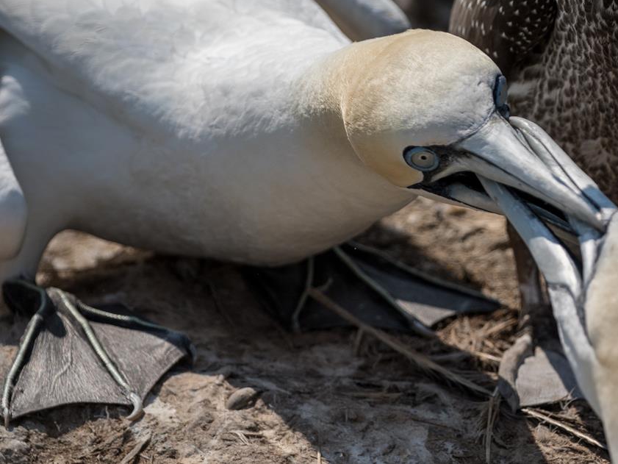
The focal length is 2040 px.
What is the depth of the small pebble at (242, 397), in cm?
724.2
